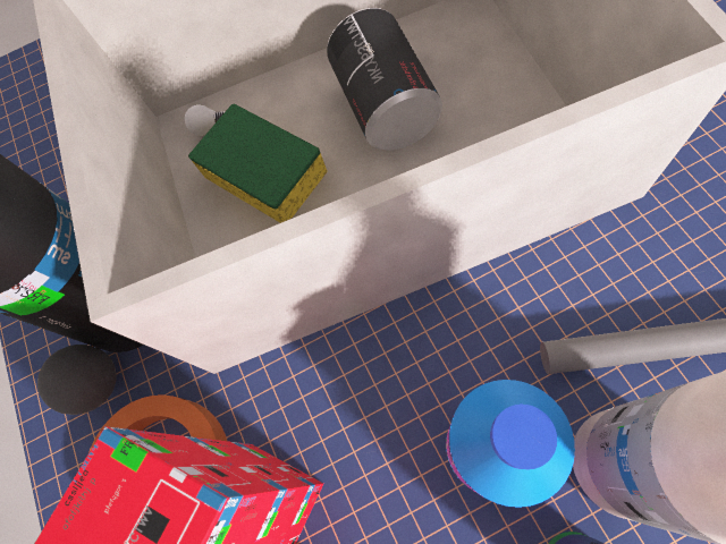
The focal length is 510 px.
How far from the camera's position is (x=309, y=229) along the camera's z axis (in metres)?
0.283

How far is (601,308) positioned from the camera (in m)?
0.415

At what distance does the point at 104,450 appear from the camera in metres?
0.224

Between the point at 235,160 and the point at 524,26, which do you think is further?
the point at 524,26

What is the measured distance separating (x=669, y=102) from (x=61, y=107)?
0.384 metres

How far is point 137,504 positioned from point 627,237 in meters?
0.406

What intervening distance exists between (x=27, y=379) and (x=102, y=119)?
246 millimetres

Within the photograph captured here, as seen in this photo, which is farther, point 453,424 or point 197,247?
point 197,247

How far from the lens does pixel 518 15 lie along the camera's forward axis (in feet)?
1.642

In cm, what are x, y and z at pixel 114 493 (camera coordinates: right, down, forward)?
(-10.5, 9.4, 21.7)

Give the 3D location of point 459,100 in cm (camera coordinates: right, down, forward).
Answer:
(9.5, -16.8, 50.1)

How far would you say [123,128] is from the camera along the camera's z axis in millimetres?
424

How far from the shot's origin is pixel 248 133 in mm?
472

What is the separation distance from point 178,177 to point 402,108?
0.772 ft

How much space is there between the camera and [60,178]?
53.5 centimetres

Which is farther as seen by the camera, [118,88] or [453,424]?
[118,88]

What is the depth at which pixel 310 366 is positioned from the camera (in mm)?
429
